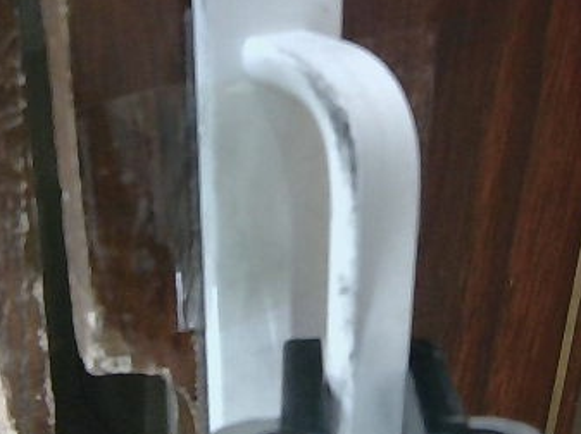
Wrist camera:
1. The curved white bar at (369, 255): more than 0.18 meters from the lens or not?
No
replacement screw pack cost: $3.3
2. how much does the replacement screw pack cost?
$3.3
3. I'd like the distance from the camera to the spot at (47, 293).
0.162 meters
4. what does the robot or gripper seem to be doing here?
it seems to be reaching for or gripping a door handle, probably to move the door.
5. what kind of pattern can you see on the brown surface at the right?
streaky wood grain
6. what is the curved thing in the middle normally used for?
it's for gripping to pull or push a door open or shut.
